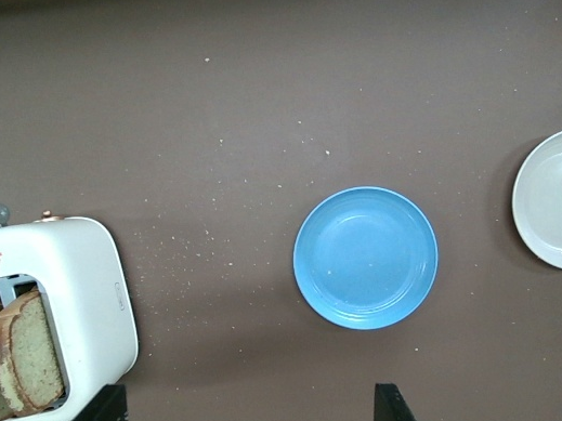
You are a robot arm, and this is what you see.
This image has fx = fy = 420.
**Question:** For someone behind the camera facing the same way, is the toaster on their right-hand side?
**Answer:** No

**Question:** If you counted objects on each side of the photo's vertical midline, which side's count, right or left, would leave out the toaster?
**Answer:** Right

